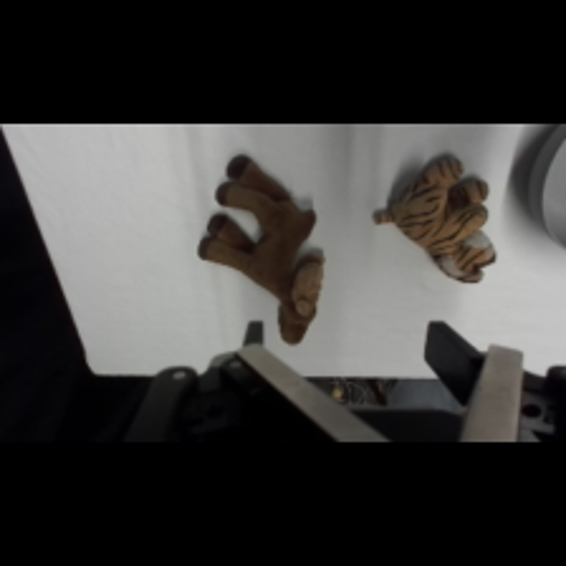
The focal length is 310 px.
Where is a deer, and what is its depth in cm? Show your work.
Position in the image: (266, 241)
Edges: (243, 273), (309, 207)
Apparent span = sqrt((309 - 243)^2 + (273 - 207)^2) = 93 px
True span: about 11.1 cm
Depth = focal length * true span / apparent span = 310 * 11.1 / 93 = 37.0 cm
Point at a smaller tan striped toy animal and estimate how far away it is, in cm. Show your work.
Position in the image: (443, 218)
Edges: (425, 249), (479, 177)
Apparent span = sqrt((479 - 425)^2 + (249 - 177)^2) = 90 px
True span: about 9.9 cm
Depth = focal length * true span / apparent span = 310 * 9.9 / 90 = 34.1 cm
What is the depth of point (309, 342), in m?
0.467
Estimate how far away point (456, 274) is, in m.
0.349
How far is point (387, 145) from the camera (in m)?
0.348
